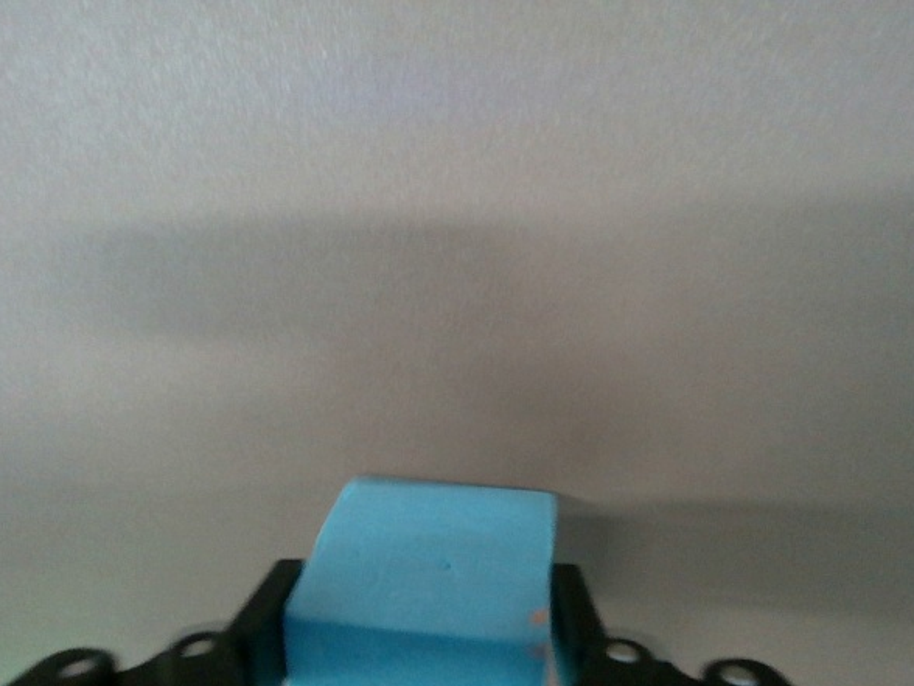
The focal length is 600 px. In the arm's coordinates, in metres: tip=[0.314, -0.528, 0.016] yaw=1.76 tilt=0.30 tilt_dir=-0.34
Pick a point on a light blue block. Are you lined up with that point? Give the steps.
Light blue block: pixel (417, 623)
Where the gripper would land: (427, 607)
Error right in the image: about 0.006 m
Error up in the image: about 0.024 m (as if seen from straight overhead; perspective puts the point's pixel below the landing spot)
Image right, in the arm's axes = (cos(yaw), sin(yaw)) = (cos(1.76), sin(1.76)) = (-0.188, 0.982)
Image up, in the arm's axes = (-sin(yaw), cos(yaw)) = (-0.982, -0.188)
Move = error right * image right + error up * image up = 0.006 * (-0.188, 0.982) + 0.024 * (-0.982, -0.188) = (-0.025, 0.001) m
Target = tip + move = (0.314, -0.528) + (-0.025, 0.001) = (0.289, -0.527) m
Distance to move = sqrt((-0.025)^2 + 0.001^2) = 0.025 m
Lined up (within 0.02 m)? 0.025 >= 0.02, so no
